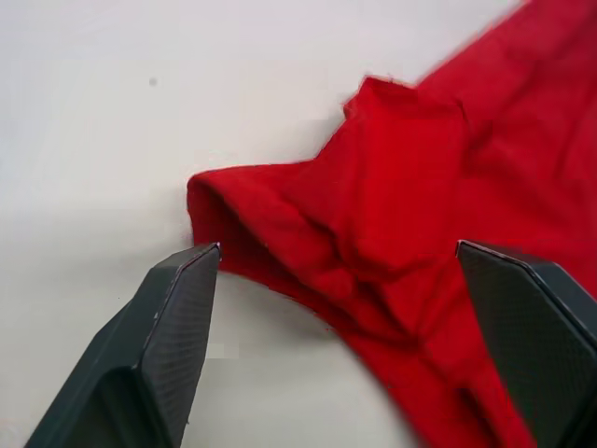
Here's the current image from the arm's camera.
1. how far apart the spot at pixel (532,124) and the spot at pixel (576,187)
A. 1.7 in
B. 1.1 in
A. 1.7 in
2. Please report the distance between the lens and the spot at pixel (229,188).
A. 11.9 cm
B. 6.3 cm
A. 11.9 cm
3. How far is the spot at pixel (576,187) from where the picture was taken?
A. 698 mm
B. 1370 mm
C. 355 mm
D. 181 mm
D. 181 mm
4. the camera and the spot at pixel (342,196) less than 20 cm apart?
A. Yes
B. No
A. Yes
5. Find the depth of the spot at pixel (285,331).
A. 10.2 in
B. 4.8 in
B. 4.8 in
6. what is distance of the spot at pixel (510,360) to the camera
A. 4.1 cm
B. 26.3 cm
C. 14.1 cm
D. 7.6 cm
D. 7.6 cm
